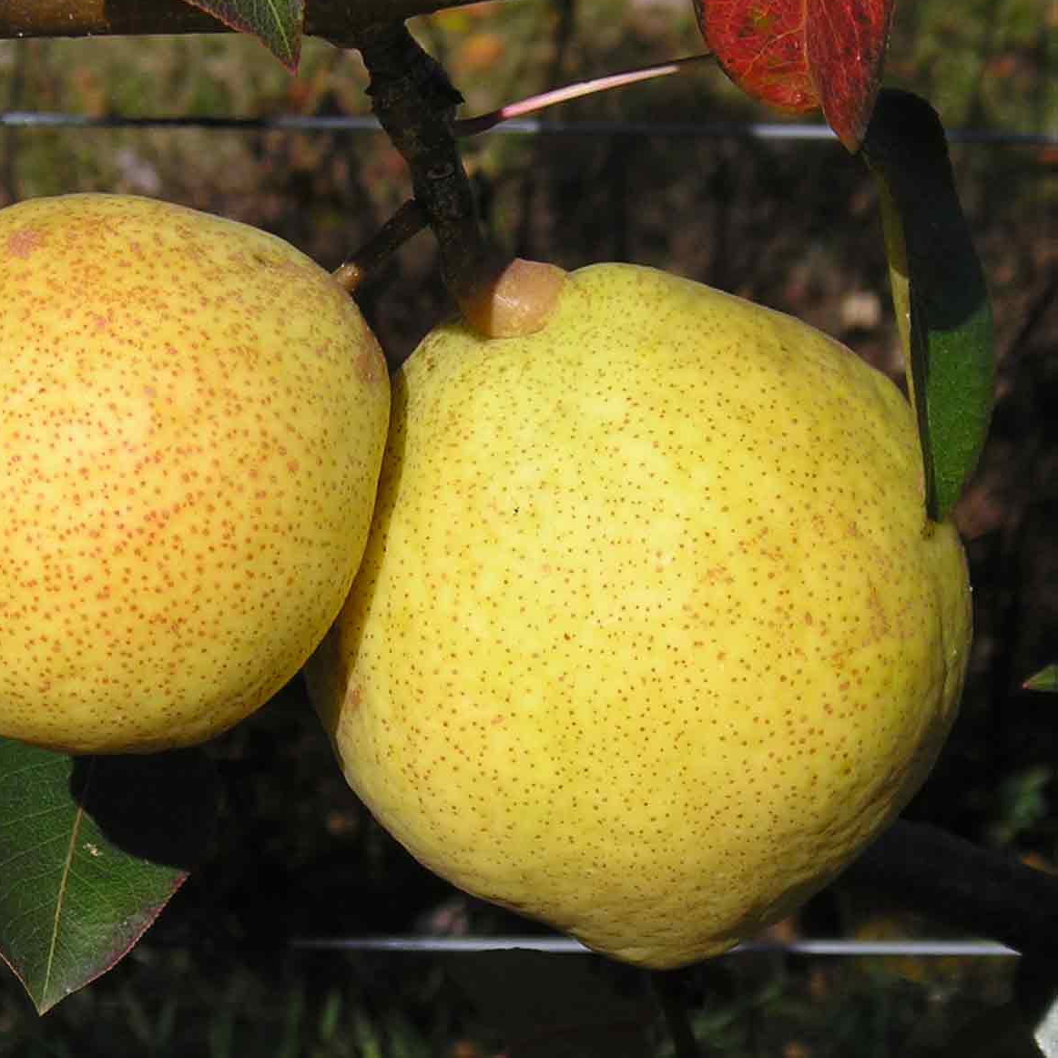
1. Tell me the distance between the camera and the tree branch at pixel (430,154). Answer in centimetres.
33.4
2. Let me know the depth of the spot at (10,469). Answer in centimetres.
30.8
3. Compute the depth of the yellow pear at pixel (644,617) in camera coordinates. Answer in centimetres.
32.3
